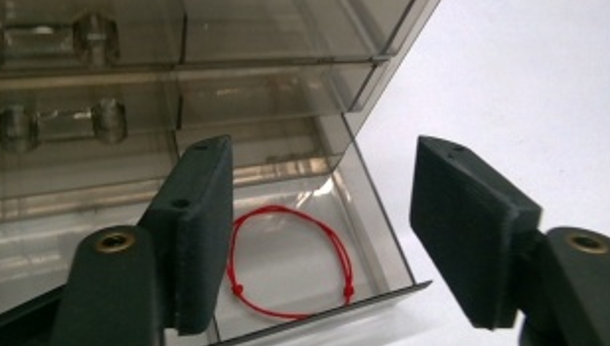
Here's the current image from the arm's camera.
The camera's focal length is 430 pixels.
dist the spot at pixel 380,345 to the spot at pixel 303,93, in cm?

10.4 centimeters

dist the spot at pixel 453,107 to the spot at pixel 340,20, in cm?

15.0 centimeters

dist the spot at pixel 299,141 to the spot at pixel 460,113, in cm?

11.0 centimeters

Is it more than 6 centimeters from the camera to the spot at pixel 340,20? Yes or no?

yes

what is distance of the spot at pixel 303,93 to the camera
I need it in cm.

16.2 centimeters

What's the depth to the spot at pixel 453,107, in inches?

10.4 inches

